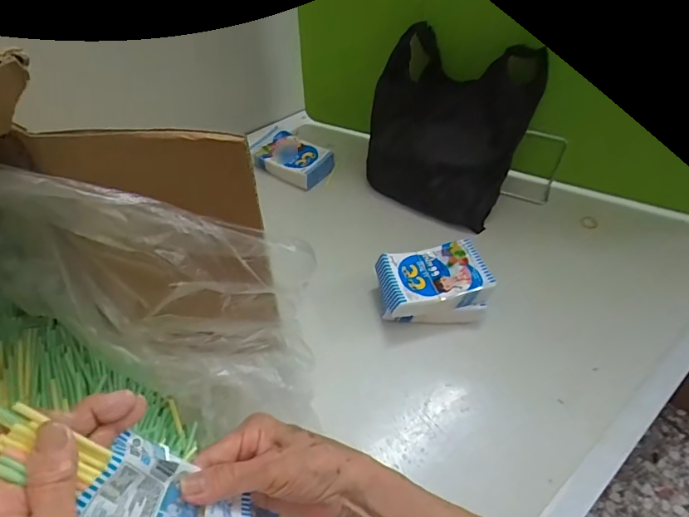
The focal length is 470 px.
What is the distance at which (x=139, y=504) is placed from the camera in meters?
0.272

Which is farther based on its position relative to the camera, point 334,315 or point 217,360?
point 334,315

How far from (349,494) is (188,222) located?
21.0cm

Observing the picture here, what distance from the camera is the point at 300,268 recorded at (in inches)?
14.81

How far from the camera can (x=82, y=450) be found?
0.844 feet

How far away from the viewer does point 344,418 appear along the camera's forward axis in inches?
17.55

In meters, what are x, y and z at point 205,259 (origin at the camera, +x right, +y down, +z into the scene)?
(-0.092, 0.001, 0.308)

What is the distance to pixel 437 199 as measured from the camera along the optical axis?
1.946ft

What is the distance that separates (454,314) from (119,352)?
1.038 feet

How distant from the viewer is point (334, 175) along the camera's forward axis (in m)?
0.654

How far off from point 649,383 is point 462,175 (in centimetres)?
35.3

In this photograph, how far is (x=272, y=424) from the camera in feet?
1.093

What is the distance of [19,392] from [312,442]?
26.1 centimetres

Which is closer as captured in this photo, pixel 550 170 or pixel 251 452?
pixel 251 452

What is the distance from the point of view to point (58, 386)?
39.2cm

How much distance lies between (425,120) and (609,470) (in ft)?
1.398

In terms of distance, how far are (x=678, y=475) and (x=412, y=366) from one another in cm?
96.3

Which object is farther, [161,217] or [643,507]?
[643,507]

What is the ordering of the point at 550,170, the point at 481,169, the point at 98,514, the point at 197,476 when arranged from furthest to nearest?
the point at 550,170 > the point at 481,169 > the point at 197,476 > the point at 98,514

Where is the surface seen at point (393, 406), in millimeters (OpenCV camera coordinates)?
(47, 140, 444)

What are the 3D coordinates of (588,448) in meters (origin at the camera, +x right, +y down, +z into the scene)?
(0.236, 0.184, 0.451)

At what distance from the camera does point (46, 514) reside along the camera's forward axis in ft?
0.710

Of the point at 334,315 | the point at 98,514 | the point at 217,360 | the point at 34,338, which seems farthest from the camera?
the point at 334,315
